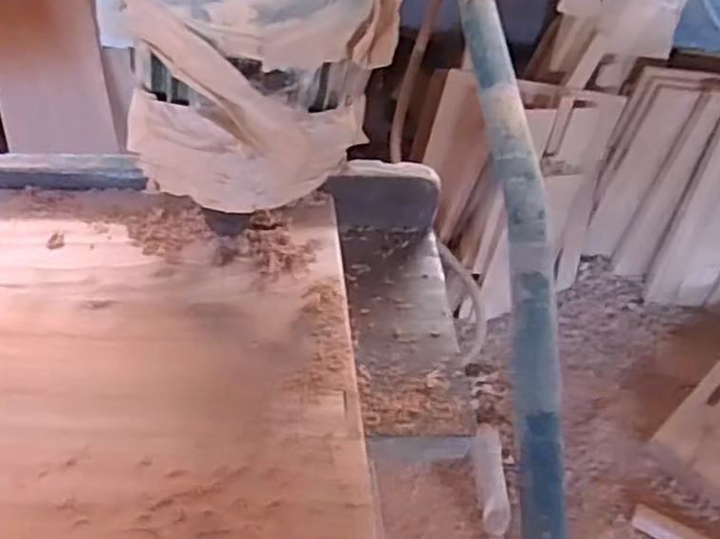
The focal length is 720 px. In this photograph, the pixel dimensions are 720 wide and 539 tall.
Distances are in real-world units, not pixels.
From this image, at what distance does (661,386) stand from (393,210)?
1.183 m

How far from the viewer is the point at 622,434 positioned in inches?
63.53

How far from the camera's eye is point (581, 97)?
4.601 ft

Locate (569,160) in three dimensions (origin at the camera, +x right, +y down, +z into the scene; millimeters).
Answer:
(397, -214, 1461)

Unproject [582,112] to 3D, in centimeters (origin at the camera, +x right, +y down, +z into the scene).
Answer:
(40.5, -29.6, 140.7)

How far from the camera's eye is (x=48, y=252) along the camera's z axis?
58.4 cm

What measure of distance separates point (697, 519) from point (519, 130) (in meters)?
1.253

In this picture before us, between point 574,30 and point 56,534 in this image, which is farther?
point 574,30

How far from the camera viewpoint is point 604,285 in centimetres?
174.6

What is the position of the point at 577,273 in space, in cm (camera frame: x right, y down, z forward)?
(47.7, 0.5, 171.2)

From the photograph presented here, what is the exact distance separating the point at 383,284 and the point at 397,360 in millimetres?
80

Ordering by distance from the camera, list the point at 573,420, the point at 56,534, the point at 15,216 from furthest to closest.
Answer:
the point at 573,420
the point at 15,216
the point at 56,534

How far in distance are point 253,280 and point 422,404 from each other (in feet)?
0.583

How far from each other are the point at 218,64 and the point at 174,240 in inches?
9.98

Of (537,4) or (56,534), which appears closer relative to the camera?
(56,534)

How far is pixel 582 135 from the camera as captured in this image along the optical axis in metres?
1.438

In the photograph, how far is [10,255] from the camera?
57.6cm

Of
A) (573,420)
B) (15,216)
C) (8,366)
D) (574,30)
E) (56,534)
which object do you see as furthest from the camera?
(573,420)

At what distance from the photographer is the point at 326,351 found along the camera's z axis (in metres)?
0.583

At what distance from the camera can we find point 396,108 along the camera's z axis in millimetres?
1552

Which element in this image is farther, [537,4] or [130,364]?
[537,4]

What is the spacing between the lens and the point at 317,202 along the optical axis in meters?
0.672

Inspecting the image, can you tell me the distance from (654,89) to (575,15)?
0.729ft
